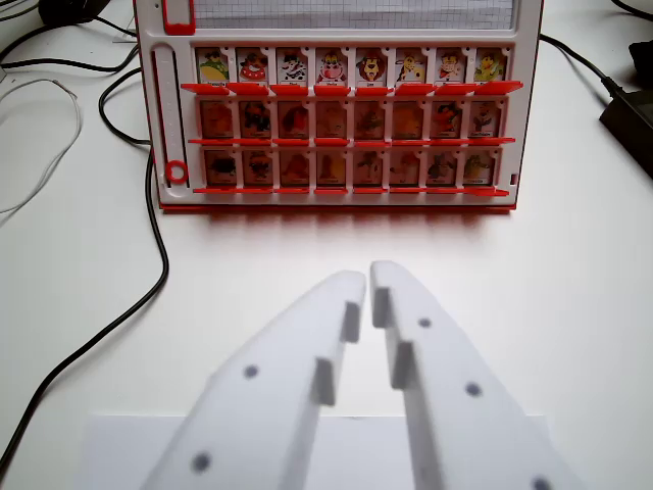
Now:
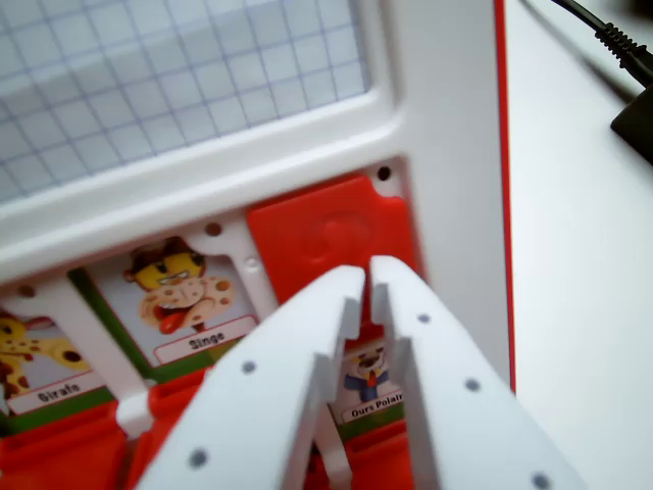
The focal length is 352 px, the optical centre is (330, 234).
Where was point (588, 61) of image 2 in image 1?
[600, 95]
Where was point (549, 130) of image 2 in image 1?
[570, 114]
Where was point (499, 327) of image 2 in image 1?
[525, 105]
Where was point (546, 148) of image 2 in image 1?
[566, 120]
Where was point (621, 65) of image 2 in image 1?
[611, 93]
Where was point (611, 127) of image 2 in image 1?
[599, 119]
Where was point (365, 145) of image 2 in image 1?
[507, 37]
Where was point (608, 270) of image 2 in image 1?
[578, 163]
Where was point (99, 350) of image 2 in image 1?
[428, 69]
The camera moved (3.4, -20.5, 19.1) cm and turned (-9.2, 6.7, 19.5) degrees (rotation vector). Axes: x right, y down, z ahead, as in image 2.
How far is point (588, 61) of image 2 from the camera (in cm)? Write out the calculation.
In image 1: (600, 95)
Lens distortion: small
With the camera's turn undone = (600, 95) rotated by (9.2, -6.7, -19.5) degrees = (492, -42)
Parallax in y = -42 - 61 = -103 px
Pixels from centre = -42 - 234 = -276 px
Depth = (focal length × move down - pixels from centre × move ahead) / parallax = (352 × (-20.5) - (-276) × 19.1) / (-103) = (-7216 - (-5271.6)) / (-103) = -1944.4 / (-103) = 18.9 cm
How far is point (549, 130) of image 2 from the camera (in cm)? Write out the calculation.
In image 1: (570, 114)
Lens distortion: small
With the camera's turn undone = (570, 114) rotated by (9.2, -6.7, -19.5) degrees = (469, -13)
Parallax in y = -13 - 130 = -143 px
Pixels from centre = -13 - 234 = -247 px
Depth = (focal length × move down - pixels from centre × move ahead) / parallax = (352 × (-20.5) - (-247) × 19.1) / (-143) = (-7216 - (-4717.7)) / (-143) = -2498.3 / (-143) = 17.5 cm
